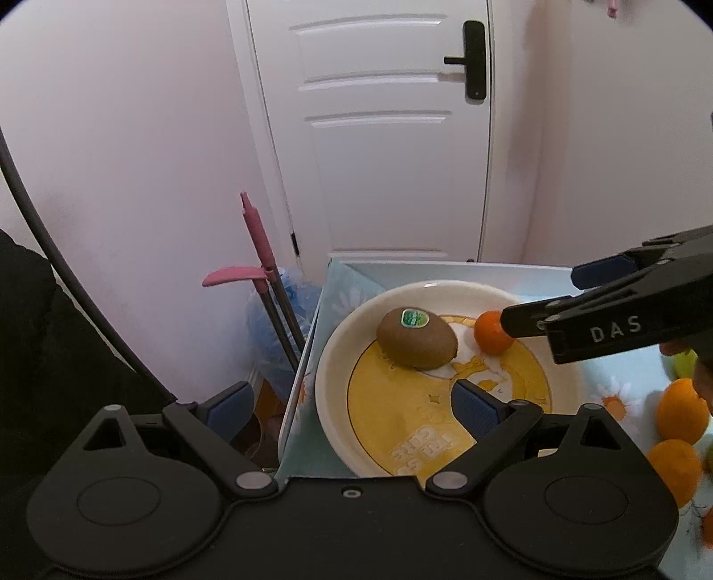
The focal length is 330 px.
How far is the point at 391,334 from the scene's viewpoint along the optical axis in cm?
25.4

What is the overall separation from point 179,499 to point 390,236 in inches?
51.53

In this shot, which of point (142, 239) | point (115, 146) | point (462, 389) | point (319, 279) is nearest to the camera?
point (462, 389)

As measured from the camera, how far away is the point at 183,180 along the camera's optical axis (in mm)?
721

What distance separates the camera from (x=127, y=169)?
20.53 inches

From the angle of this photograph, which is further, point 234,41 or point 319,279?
point 319,279

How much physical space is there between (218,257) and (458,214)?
866 millimetres

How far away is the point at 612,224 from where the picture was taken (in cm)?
57.4

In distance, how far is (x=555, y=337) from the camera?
119mm

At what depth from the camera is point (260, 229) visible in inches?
16.65

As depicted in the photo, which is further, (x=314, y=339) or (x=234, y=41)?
(x=234, y=41)

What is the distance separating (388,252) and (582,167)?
0.839 m

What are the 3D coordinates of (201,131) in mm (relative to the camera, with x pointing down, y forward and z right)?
(-489, 754, -418)

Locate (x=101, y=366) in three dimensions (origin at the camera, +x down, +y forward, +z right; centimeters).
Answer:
(8.0, 36.3, -35.1)

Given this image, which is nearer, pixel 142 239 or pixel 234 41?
pixel 142 239

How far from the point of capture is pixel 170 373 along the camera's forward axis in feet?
2.319

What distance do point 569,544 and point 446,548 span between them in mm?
22

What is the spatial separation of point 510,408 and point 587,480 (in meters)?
0.047

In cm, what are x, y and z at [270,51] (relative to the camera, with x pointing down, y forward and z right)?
(-85.1, 83.3, -27.2)

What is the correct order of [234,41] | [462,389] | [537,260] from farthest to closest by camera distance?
[537,260] → [234,41] → [462,389]

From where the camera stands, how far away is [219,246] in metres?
0.927

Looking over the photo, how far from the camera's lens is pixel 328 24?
2.491ft

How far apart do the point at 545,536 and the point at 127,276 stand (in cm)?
72.4
